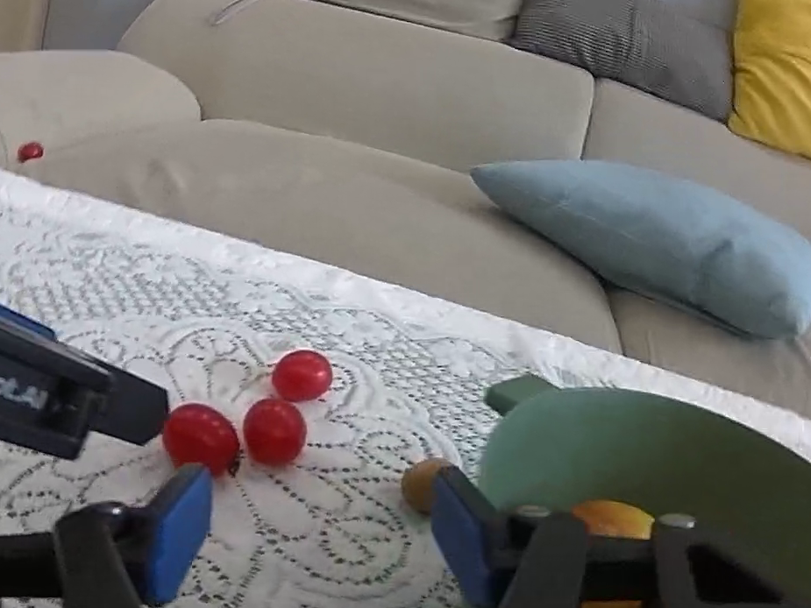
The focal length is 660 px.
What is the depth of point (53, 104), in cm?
87.4
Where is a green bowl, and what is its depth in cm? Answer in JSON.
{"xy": [558, 447], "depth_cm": 24.7}
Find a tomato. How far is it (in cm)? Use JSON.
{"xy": [300, 376], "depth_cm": 35.0}
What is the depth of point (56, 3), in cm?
260.2
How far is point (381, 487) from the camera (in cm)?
30.6
